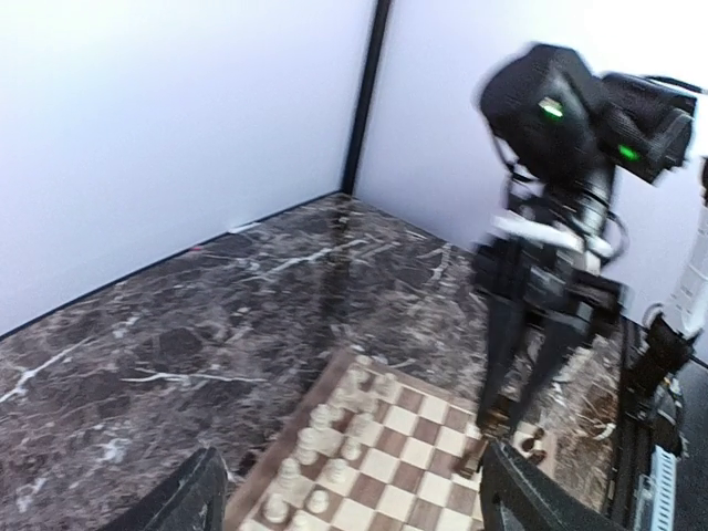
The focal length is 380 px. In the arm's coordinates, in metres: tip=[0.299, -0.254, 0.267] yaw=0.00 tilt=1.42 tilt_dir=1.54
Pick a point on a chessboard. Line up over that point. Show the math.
Chessboard: at (365, 458)
Going straight down, the gripper lands: below the image
Error right in the image ≈ 0.054 m
Error up in the image ≈ 0.131 m
Image right, in the arm's axes = (cos(yaw), sin(yaw)) = (cos(0.00), sin(0.00)) = (1.000, 0.000)
Image up, in the arm's axes = (-sin(yaw), cos(yaw)) = (0.000, 1.000)
Move = error right · image right + error up · image up = 0.054 · (1.000, 0.000) + 0.131 · (0.000, 1.000) = (0.054, 0.131) m
New position = tip + move = (0.299, -0.254) + (0.054, 0.131) = (0.353, -0.123) m
Distance to move = √(0.054² + 0.131²) = 0.142 m
Lined up already (within 0.02 m)? 0.142 ≥ 0.02, so no
